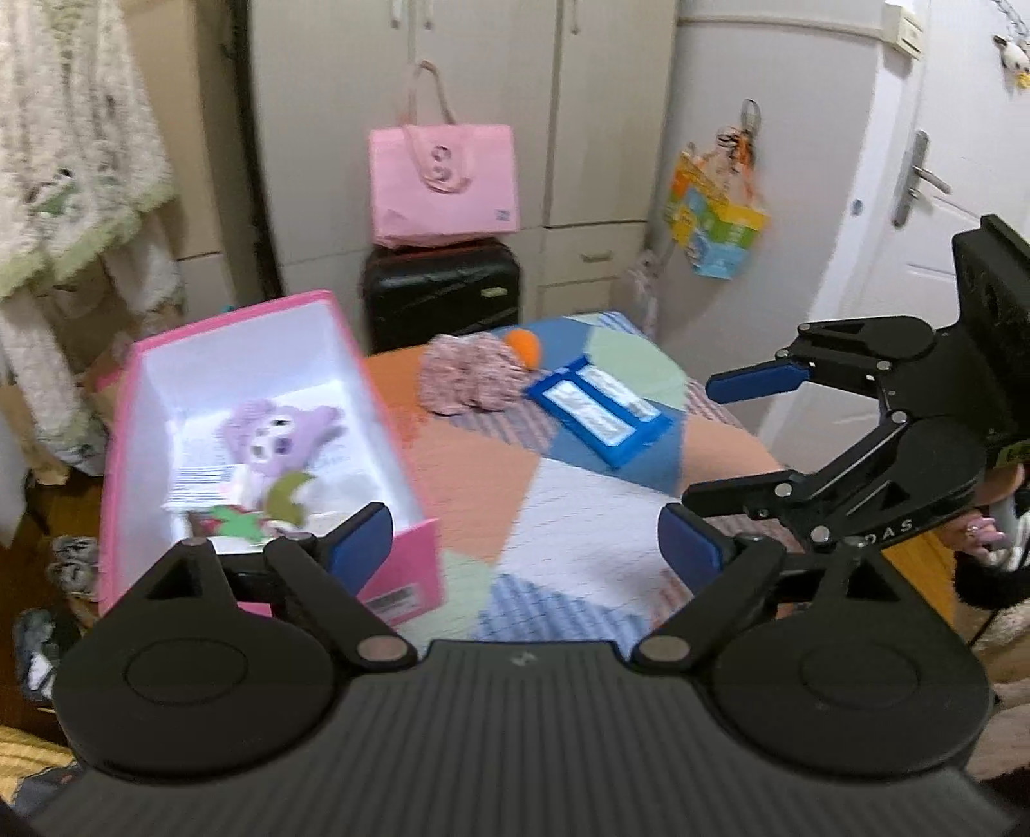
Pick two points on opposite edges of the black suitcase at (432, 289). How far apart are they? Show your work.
True size ≈ 34.2 cm
Edges: (364, 302), (520, 274)
Size in the image = √((520 − 364)² + (302 − 274)²) = 158 px
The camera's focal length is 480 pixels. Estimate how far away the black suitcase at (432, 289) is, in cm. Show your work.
Distance from the camera = focal length × true size ÷ size in the image = 480 × 34.2 ÷ 158 = 103.9 cm
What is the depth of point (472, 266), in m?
1.008
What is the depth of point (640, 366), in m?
0.545
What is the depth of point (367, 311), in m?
0.992
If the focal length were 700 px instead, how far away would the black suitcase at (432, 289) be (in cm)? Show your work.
Distance from the camera = focal length × true size ÷ size in the image = 700 × 34.2 ÷ 158 = 151.5 cm
